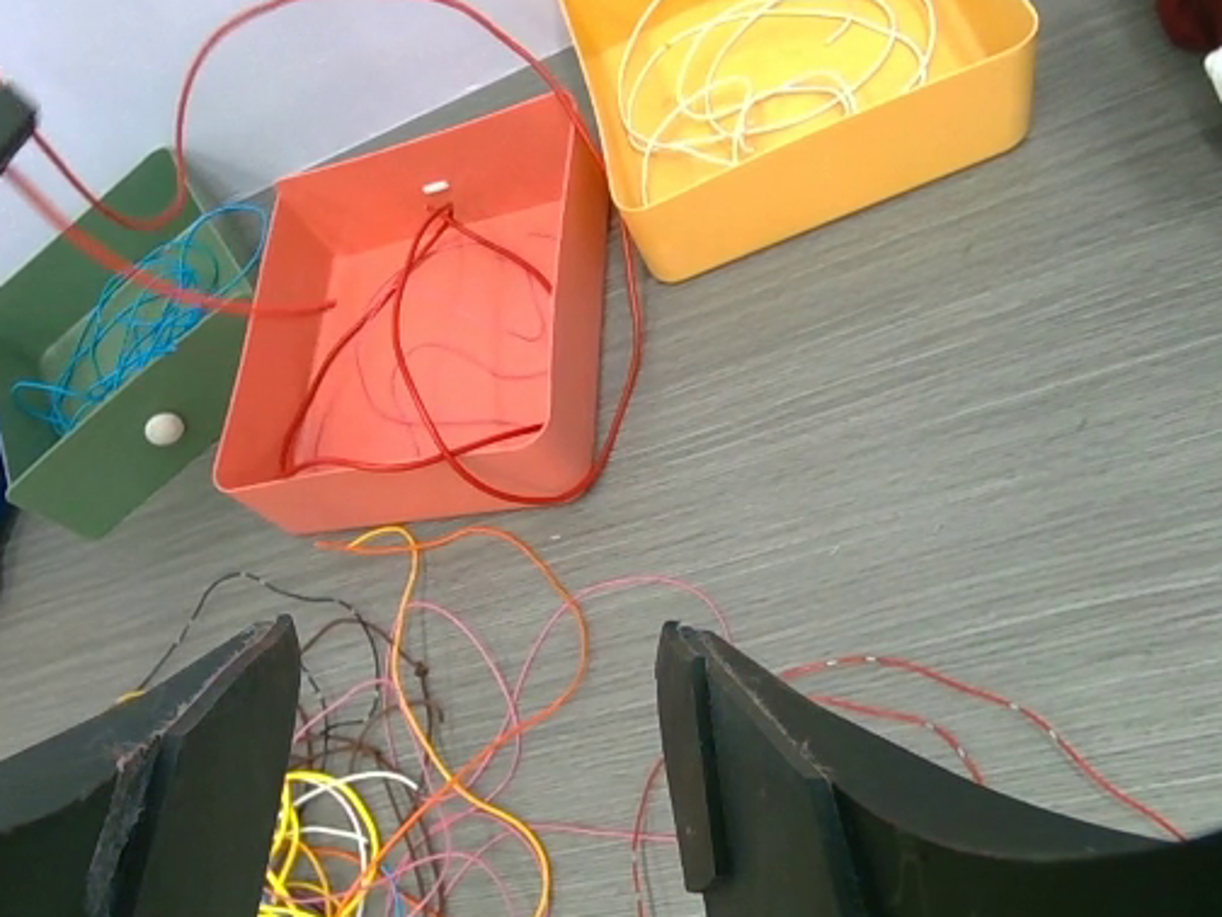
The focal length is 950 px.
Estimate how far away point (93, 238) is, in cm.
64.5
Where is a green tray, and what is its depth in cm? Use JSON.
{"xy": [86, 479], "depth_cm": 54.4}
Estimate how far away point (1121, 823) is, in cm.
30.7
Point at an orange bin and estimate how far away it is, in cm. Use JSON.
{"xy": [699, 214], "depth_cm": 43.0}
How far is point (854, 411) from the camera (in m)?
0.405
